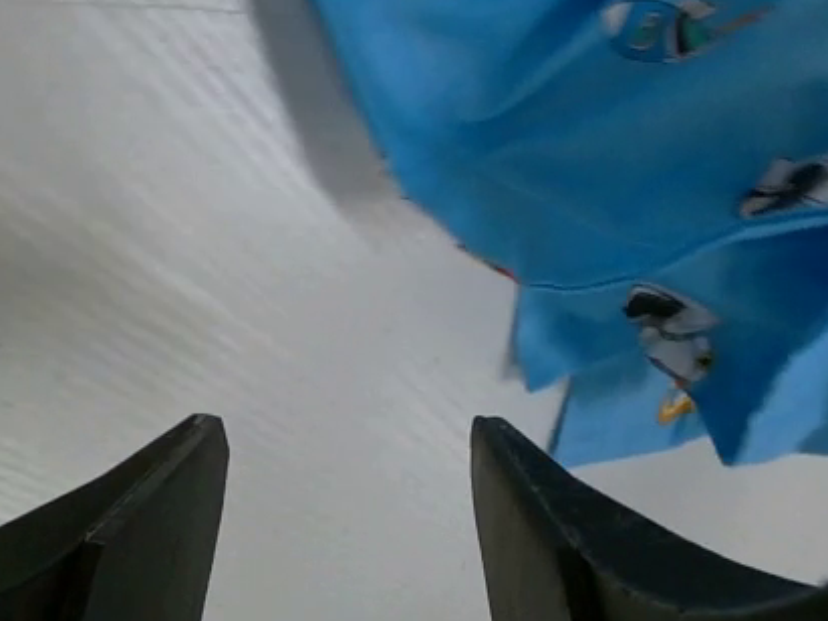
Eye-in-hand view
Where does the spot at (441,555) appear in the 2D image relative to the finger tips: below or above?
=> Below.
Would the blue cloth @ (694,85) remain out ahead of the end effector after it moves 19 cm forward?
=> No.
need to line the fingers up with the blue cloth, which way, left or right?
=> Right.
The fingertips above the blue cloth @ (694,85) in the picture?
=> No.
